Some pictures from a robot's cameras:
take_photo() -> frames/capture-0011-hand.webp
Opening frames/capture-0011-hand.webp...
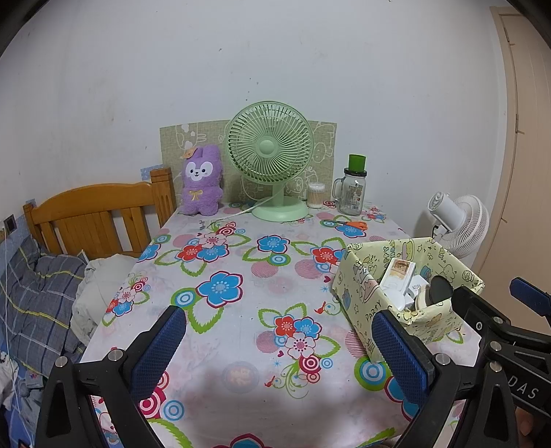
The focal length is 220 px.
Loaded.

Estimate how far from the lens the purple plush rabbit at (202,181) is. 25.1 in
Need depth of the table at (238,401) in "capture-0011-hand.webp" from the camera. 7.6 in
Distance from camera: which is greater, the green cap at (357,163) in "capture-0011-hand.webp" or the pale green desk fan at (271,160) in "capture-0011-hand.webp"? the green cap
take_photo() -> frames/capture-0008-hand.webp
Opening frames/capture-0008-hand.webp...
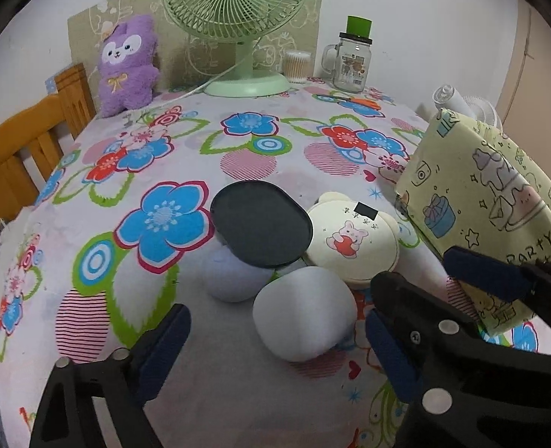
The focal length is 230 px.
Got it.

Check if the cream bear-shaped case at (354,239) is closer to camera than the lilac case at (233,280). no
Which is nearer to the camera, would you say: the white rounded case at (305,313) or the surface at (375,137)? the white rounded case at (305,313)
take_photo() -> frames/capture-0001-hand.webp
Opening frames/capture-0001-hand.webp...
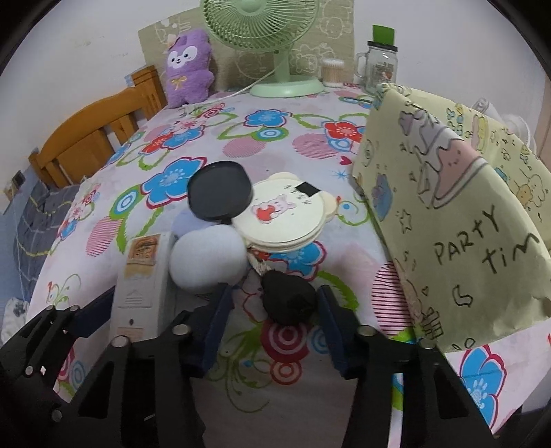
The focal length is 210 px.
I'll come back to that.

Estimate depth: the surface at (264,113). 12.2 in
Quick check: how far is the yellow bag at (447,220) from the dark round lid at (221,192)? 6.3 in
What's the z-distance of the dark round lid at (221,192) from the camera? 6.7 in
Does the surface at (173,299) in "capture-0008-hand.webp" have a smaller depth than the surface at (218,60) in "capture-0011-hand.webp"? yes
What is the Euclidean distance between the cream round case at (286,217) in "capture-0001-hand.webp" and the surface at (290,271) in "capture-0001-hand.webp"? 1.6 in
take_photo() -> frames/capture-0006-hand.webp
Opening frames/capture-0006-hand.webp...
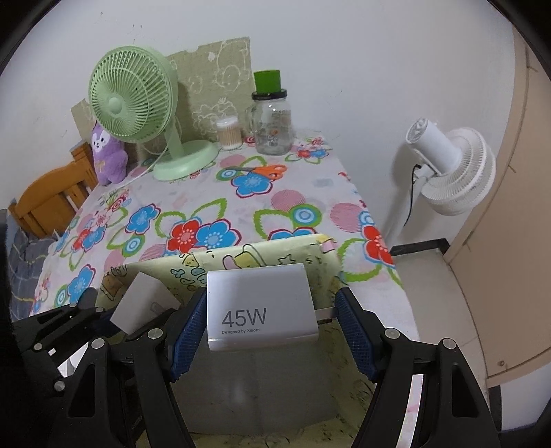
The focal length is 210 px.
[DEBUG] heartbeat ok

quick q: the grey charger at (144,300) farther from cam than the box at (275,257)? no
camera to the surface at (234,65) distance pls 15.3 in
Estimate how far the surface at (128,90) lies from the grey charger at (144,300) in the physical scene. 13.5 in
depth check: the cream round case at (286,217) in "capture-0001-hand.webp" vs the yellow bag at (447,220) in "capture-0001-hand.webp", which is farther the cream round case
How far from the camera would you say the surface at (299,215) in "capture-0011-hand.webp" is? 25.6 in
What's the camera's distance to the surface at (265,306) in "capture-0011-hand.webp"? 13.3 in
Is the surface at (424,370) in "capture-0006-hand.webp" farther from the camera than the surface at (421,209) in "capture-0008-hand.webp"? no
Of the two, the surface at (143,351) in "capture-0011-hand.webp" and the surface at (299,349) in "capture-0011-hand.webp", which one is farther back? the surface at (299,349) in "capture-0011-hand.webp"
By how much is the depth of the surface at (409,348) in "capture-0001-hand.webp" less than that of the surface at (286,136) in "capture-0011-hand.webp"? 16.9 in
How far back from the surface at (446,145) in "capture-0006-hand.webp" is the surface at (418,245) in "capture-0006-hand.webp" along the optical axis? 25.8 in
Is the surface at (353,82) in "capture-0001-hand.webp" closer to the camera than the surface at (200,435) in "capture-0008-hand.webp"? no
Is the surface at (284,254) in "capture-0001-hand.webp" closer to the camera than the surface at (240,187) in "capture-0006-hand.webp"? yes
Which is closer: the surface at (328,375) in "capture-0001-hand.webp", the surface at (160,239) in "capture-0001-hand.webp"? the surface at (328,375) in "capture-0001-hand.webp"
